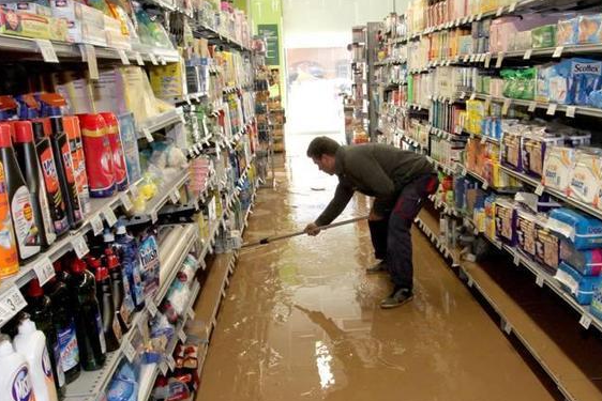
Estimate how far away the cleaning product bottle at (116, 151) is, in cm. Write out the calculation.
Edges: (108, 112), (125, 190)
Actual span ≈ 32.6 cm
Span in the image = √((125 - 108)² + (190 - 112)²) = 80 px
Focal length ≈ 610 px
Distance from the camera = focal length · actual span / span in the image = 610 · 32.6 / 80 = 248.6 cm
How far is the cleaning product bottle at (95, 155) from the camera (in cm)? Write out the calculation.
Edges: (92, 113), (103, 197)
Actual span ≈ 32.4 cm
Span in the image = √((103 - 92)² + (197 - 113)²) = 85 px
Distance from the camera = focal length · actual span / span in the image = 610 · 32.4 / 85 = 232.5 cm
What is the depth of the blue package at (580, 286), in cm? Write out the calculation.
Edges: (554, 275), (594, 291)
Actual span ≈ 23.4 cm
Span in the image = √((594 - 554)² + (291 - 275)²) = 43 px
Distance from the camera = focal length · actual span / span in the image = 610 · 23.4 / 43 = 332.0 cm
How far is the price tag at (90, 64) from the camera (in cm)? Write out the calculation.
Edges: (86, 44), (94, 80)
Actual span ≈ 13.3 cm
Span in the image = √((94 - 86)² + (80 - 44)²) = 37 px
Distance from the camera = focal length · actual span / span in the image = 610 · 13.3 / 37 = 219.3 cm
